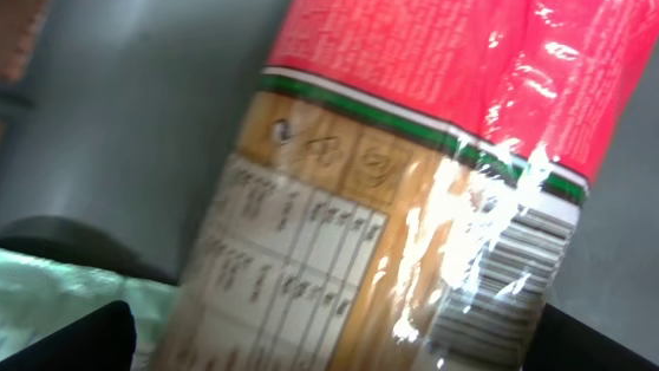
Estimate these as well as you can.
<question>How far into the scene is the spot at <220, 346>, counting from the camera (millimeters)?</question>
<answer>81 millimeters.</answer>
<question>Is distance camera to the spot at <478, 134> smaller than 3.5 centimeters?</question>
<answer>Nope.</answer>
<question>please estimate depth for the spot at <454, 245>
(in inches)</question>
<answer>Approximately 3.1 inches.</answer>
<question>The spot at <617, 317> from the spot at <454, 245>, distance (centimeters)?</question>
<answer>6.7 centimeters or so.</answer>
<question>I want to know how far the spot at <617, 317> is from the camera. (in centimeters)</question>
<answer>10.8 centimeters.</answer>
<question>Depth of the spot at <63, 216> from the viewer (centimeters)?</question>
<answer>Close to 11.4 centimeters.</answer>
